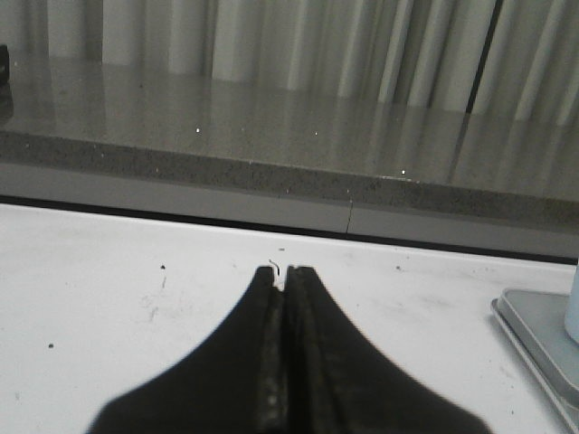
What's the 3D distance the point at (120, 20) to the point at (61, 325)?
A. 11 centimetres
B. 45 centimetres
C. 90 centimetres
D. 23 centimetres

C.

What's the camera's distance to the point at (62, 221)?
A. 93 centimetres
B. 158 centimetres
C. 55 centimetres

C.

Distance of the point at (206, 355) from the lens?
A. 7 centimetres
B. 4 centimetres
C. 5 centimetres

A.

Is the point at (61, 325) less than 20 centimetres away from where the picture was taken?
A. No
B. Yes

A.

How far is the point at (184, 348) located from the point at (206, 355)?
A. 14 centimetres
B. 33 centimetres
C. 21 centimetres

B.

